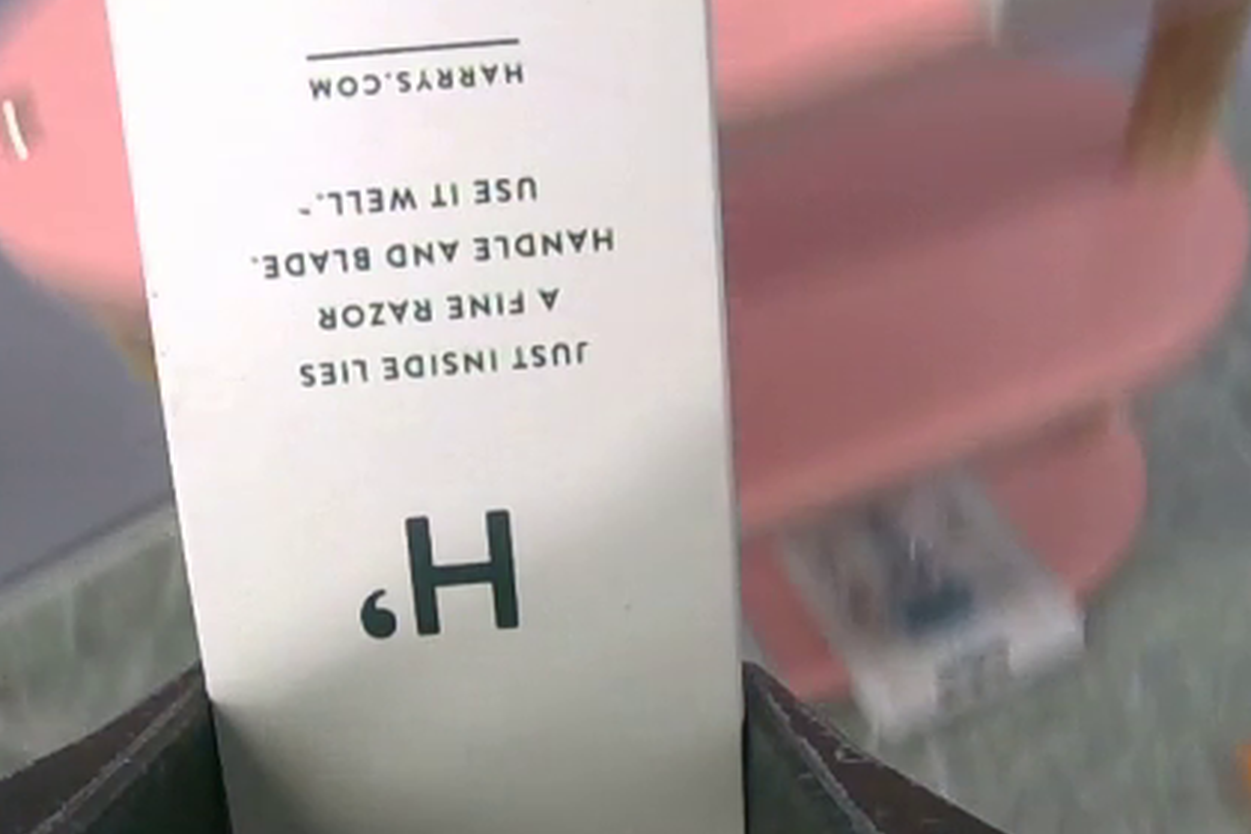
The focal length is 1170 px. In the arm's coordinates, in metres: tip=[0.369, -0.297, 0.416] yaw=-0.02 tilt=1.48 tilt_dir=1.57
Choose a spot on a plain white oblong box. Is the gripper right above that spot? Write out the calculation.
Plain white oblong box: at (415, 46)
Where the gripper would land: (500, 682)
Gap right in the picture ≈ 0.006 m (measured parallel to the ground, though from here the point appears left of the landing spot)
Gap up in the picture ≈ 0.026 m
Picture right, in the arm's axes = (cos(yaw), sin(yaw)) = (cos(-0.02), sin(-0.02)) = (1.000, -0.020)
Picture up, in the arm's axes = (-sin(yaw), cos(yaw)) = (0.020, 1.000)
Move = gap right × picture right + gap up × picture up = 0.006 × (1.000, -0.020) + 0.026 × (0.020, 1.000) = (0.007, 0.026) m
Target = tip + move = (0.369, -0.297) + (0.007, 0.026) = (0.376, -0.271) m
Distance to move = √(0.007² + 0.026²) = 0.027 m
Lined up (within 0.02 m)? 0.027 ≥ 0.02, so no
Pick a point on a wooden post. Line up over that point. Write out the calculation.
Wooden post: at (1183, 87)
Where the gripper would land: (500, 682)
Gap right in the picture ≈ 0.203 m
Gap up in the picture ≈ 0.292 m
Picture right, in the arm's axes = (cos(yaw), sin(yaw)) = (cos(-0.02), sin(-0.02)) = (1.000, -0.020)
Picture up, in the arm's axes = (-sin(yaw), cos(yaw)) = (0.020, 1.000)
Move = gap right × picture right + gap up × picture up = 0.203 × (1.000, -0.020) + 0.292 × (0.020, 1.000) = (0.209, 0.288) m
Target = tip + move = (0.369, -0.297) + (0.209, 0.288) = (0.578, -0.009) m
Distance to move = √(0.209² + 0.288²) = 0.356 m
Lined up before the move (within 0.02 m)? 0.356 ≥ 0.02, so no
